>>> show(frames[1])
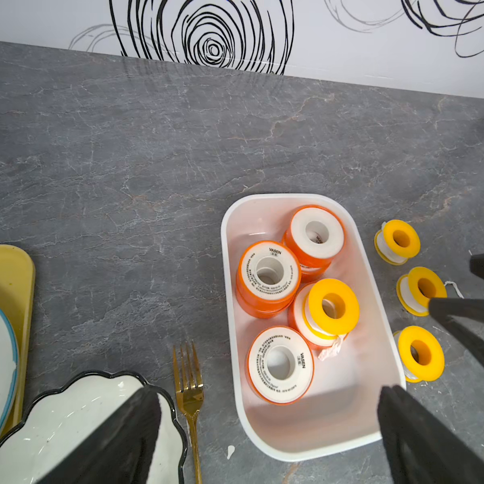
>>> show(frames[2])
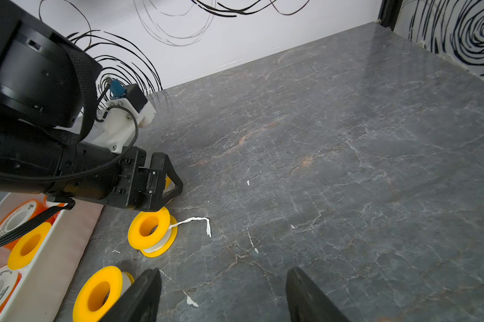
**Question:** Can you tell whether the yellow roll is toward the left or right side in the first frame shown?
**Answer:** right

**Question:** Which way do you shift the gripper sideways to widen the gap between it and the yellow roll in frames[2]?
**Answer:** right

